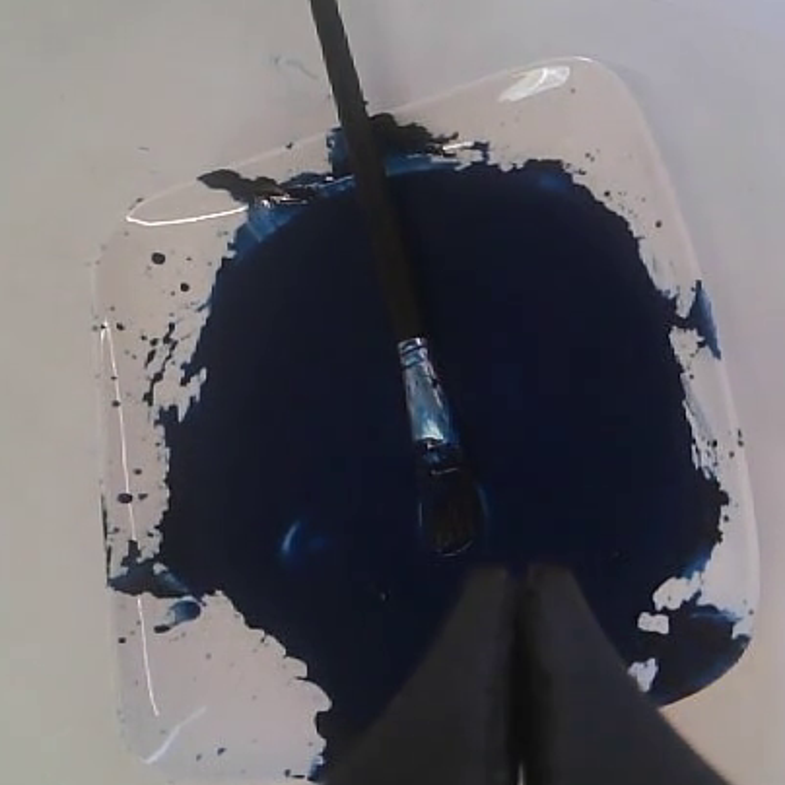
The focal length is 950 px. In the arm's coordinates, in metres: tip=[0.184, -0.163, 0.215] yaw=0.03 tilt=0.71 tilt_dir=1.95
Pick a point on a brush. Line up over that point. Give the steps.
Brush: pixel (453, 517)
Going straight down, the gripper lands at: (687, 664)
Offset right in the image ≈ -0.079 m
Offset up in the image ≈ 0.049 m
Image right, in the arm's axes = (cos(yaw), sin(yaw)) = (cos(0.03), sin(0.03)) = (1.000, 0.030)
Image up, in the arm's axes = (-sin(yaw), cos(yaw)) = (-0.030, 1.000)
Move = offset right · image right + offset up · image up = -0.079 · (1.000, 0.030) + 0.049 · (-0.030, 1.000) = (-0.080, 0.047) m
Target = tip + move = (0.184, -0.163) + (-0.080, 0.047) = (0.104, -0.116) m
Distance to move = √((-0.080)² + 0.047²) = 0.093 m
Lined up before moving (within 0.02 m)? 0.093 ≥ 0.02, so no
